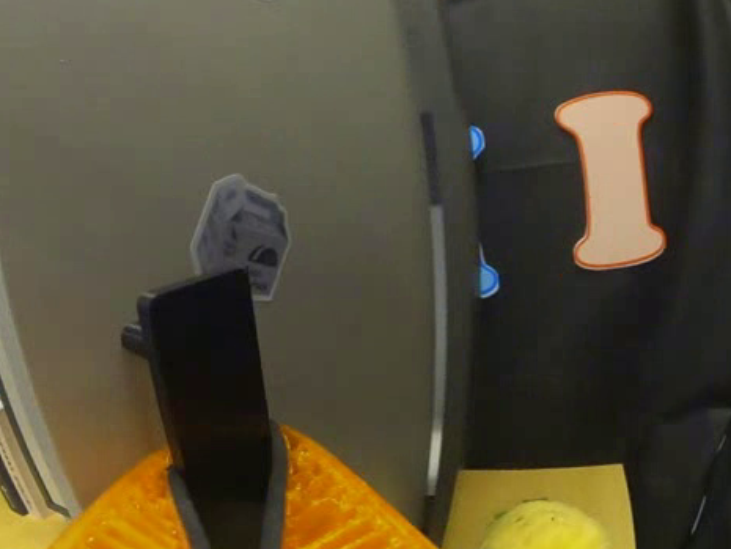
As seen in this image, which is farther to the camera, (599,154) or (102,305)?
(599,154)

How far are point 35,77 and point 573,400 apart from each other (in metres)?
0.914

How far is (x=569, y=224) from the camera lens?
0.739m

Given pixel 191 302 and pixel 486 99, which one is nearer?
pixel 191 302

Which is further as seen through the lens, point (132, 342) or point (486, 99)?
point (486, 99)

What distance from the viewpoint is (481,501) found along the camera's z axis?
0.701 metres

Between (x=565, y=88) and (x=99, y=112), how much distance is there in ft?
2.411

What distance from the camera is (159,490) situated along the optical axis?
0.110 m

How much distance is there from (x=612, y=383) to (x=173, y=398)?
2.838 ft

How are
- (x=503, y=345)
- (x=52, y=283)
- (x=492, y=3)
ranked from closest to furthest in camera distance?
(x=52, y=283) < (x=492, y=3) < (x=503, y=345)

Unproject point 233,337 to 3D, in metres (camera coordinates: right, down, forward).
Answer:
(-0.035, 0.020, 0.131)

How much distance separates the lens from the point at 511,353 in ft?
2.674

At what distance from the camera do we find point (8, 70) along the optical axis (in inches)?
3.90

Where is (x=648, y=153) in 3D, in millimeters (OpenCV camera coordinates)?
(459, -193, 690)

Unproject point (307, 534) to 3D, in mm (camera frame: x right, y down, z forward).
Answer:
(-9, 65, 97)

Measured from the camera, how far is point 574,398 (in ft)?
2.705

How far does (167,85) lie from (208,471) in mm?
129

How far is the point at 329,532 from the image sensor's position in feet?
0.322

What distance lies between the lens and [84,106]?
11.7cm

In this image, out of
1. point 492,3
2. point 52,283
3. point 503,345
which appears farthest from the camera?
point 503,345

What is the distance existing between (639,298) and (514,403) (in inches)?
11.41

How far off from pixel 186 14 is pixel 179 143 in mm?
50

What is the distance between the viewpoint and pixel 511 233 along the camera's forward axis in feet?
2.488
